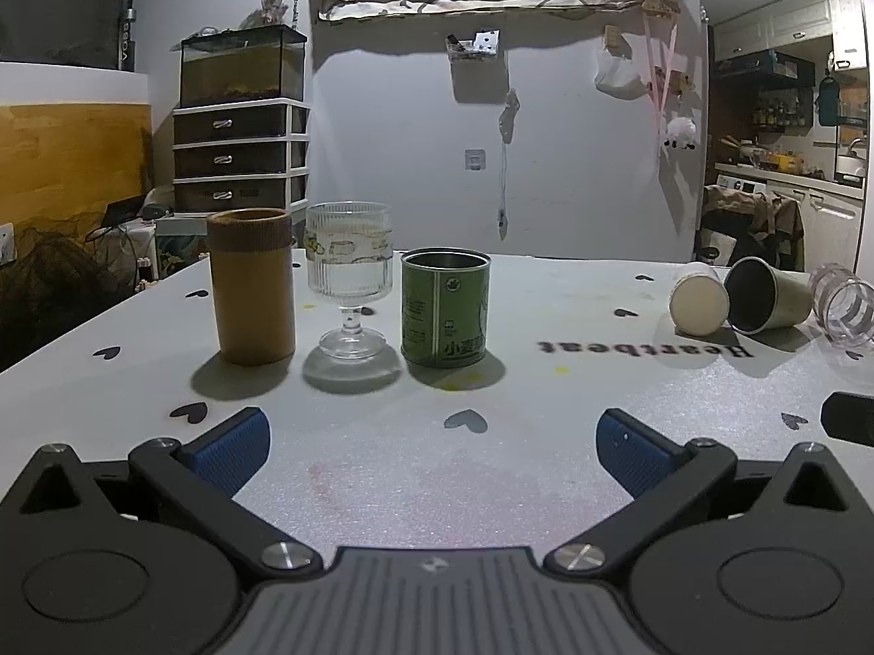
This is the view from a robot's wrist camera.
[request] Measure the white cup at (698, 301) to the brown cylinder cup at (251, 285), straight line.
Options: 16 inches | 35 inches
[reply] 16 inches
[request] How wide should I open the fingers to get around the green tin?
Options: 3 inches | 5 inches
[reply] 3 inches
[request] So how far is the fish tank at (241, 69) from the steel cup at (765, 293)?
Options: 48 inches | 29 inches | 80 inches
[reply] 48 inches
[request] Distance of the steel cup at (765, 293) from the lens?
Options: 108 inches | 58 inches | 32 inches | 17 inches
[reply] 17 inches
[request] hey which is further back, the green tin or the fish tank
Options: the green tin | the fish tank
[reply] the fish tank
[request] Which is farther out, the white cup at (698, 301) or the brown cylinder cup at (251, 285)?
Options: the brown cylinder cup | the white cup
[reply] the white cup
